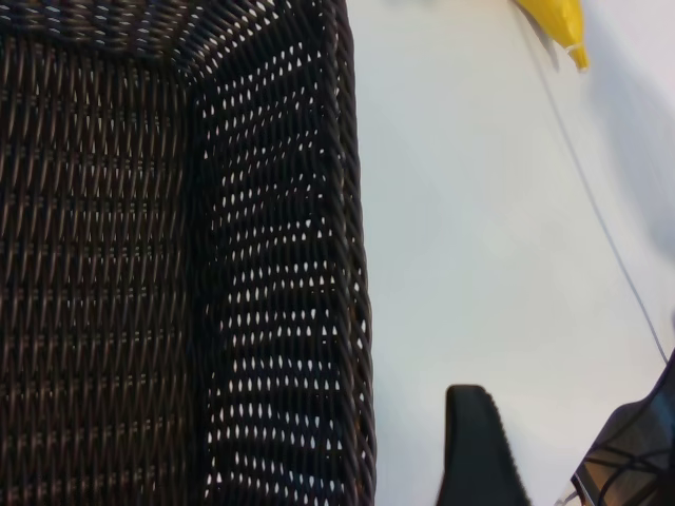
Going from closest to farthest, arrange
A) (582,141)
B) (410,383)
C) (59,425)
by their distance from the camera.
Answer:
(59,425) < (410,383) < (582,141)

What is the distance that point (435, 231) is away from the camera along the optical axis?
42.3cm

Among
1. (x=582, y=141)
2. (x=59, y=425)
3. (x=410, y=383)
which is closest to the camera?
(x=59, y=425)

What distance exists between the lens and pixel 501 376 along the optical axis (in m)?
0.446

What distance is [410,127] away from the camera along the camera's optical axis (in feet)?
1.382

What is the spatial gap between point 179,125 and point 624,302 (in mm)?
475

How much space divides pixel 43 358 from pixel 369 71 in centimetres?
28.2

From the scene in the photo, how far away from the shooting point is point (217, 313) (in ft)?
0.975

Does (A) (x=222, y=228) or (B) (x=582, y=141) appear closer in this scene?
(A) (x=222, y=228)

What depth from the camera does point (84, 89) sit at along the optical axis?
274mm

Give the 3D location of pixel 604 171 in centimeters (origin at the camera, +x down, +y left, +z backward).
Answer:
(-7.2, -27.5, -58.0)

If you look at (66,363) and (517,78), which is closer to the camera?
(66,363)

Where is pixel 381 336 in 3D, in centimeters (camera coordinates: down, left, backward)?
(6.7, -2.6, -37.8)

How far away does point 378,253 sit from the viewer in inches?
15.15

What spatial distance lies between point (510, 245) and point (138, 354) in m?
0.325

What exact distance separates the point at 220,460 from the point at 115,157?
16.7cm

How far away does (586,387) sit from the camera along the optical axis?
50.4 centimetres

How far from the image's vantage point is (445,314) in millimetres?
422

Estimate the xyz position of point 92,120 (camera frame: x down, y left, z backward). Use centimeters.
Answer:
(-6.0, 12.6, -27.6)

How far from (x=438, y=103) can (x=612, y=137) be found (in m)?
0.267

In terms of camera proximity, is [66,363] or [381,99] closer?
[66,363]

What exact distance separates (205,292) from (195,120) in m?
0.097

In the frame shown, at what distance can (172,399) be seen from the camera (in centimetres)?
28.4
